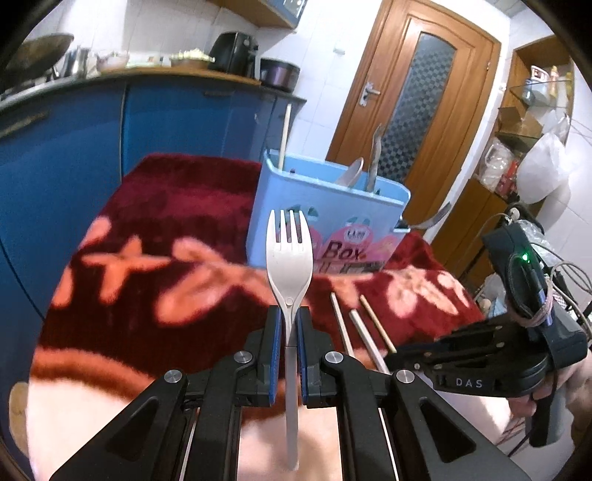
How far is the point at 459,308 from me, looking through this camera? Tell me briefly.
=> 11.0 inches or so.
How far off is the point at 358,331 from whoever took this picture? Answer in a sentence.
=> It's 7.9 inches away.
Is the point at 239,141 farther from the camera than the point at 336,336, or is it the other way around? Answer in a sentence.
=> The point at 239,141 is the farther one.
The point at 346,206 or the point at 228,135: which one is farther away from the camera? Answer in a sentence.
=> The point at 228,135 is farther.
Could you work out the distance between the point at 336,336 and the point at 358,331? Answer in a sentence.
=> It's about 1.0 inches.
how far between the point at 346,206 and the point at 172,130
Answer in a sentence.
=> I'd say 24.5 inches.
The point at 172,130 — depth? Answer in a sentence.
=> That's 21.5 inches.
